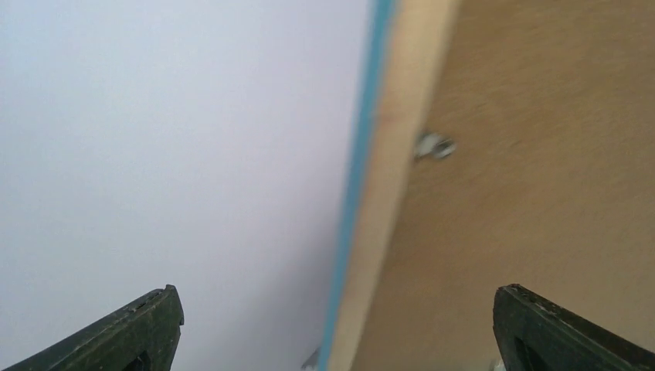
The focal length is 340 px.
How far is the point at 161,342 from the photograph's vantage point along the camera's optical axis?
0.282 ft

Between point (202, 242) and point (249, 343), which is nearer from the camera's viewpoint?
point (202, 242)

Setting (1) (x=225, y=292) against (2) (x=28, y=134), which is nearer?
(2) (x=28, y=134)

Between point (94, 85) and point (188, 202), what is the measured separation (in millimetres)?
172

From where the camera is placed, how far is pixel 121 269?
0.43 m

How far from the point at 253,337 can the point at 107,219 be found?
0.941 feet

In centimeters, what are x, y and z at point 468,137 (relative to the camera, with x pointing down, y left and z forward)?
(-1.7, -5.2, 12.5)

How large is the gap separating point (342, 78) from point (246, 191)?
22.5 cm

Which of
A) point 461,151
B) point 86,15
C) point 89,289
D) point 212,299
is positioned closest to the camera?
point 461,151

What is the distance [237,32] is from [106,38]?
14.5 cm

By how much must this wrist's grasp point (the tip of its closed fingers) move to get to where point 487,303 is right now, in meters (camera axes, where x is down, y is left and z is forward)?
(0.030, -0.085, 0.086)

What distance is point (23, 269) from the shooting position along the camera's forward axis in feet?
1.25

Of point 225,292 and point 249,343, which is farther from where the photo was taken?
point 249,343

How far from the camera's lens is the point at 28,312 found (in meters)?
0.39

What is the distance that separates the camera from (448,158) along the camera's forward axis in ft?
0.41

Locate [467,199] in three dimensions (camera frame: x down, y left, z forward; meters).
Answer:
(0.006, -0.058, 0.139)

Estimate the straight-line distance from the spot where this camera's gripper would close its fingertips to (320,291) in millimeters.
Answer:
513

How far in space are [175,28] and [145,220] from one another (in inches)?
9.40

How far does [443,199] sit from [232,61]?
1.244 ft

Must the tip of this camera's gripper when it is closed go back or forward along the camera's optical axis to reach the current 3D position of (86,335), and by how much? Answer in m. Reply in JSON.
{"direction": "back", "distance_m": 0.030}

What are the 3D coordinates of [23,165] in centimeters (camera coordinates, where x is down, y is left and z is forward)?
(-2.0, 32.8, 35.6)

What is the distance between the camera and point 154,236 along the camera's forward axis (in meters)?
0.44

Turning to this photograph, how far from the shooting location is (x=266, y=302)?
53.7cm

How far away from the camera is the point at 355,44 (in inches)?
20.07

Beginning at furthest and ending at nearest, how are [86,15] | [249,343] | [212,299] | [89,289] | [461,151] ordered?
[249,343], [212,299], [89,289], [86,15], [461,151]

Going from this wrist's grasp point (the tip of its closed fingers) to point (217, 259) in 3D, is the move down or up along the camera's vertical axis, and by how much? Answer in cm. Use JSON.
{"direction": "down", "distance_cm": 7.4}

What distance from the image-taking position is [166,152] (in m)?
0.42
